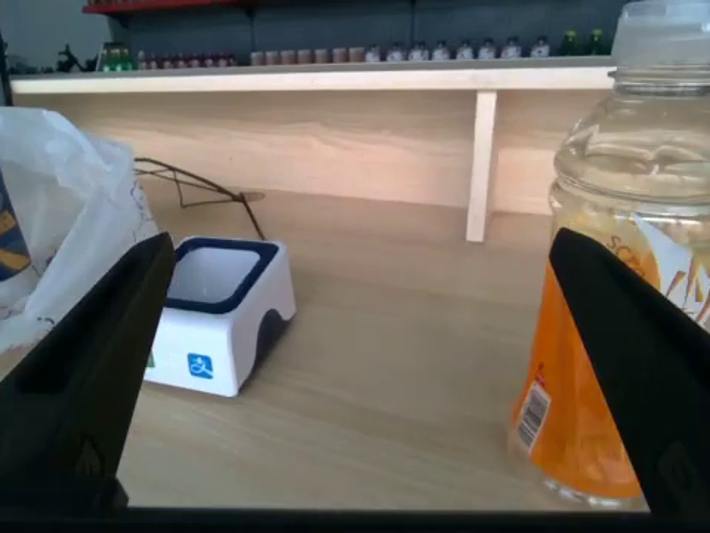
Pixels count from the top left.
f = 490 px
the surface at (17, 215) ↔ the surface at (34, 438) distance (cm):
54.2
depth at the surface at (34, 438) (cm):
6.4
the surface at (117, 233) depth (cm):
42.5
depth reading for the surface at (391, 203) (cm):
64.6
